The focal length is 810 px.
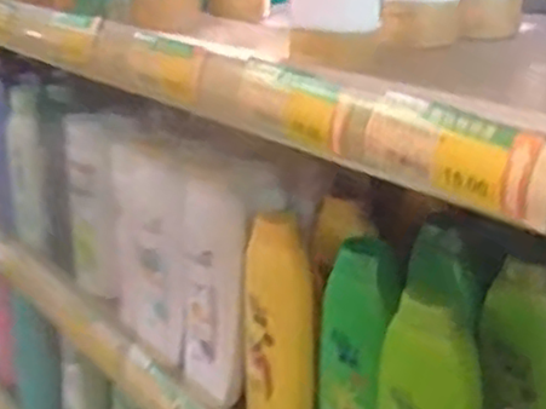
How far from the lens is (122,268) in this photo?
68.7cm

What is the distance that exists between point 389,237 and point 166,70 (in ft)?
0.73

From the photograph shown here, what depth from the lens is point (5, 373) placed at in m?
1.12

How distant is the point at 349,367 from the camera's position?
494 millimetres

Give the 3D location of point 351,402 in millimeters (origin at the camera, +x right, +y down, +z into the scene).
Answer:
(46, 117, 501)

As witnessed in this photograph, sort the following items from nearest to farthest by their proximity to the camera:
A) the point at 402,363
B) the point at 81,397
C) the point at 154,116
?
the point at 402,363
the point at 154,116
the point at 81,397

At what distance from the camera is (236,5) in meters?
0.60

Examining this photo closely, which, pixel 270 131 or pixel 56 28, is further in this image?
pixel 56 28

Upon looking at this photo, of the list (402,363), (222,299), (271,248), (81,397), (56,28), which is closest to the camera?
(402,363)

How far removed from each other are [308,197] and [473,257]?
0.13 metres

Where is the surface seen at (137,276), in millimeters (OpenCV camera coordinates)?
(-111, 59, 662)

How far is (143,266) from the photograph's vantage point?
25.55 inches

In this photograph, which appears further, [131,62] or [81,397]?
[81,397]

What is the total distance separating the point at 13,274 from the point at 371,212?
461 mm

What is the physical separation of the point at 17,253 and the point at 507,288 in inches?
22.79

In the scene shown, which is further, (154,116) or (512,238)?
(154,116)

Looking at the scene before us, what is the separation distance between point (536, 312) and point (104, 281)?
0.39 metres

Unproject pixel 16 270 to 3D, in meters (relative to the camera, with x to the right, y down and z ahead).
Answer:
(-0.287, 0.074, 0.895)

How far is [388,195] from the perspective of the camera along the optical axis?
62.1 cm

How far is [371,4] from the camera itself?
422 millimetres

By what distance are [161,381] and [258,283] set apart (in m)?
0.17

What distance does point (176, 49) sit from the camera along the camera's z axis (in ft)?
1.68

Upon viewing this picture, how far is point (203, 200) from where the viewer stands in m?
0.56
